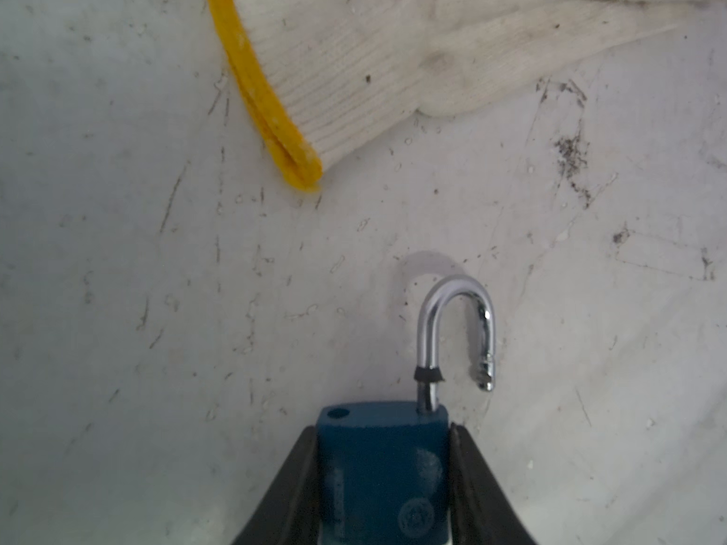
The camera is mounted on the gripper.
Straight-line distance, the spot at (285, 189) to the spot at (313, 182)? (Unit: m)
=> 0.011 meters
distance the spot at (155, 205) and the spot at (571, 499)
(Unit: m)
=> 0.168 meters
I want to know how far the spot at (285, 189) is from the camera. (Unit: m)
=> 0.104 meters
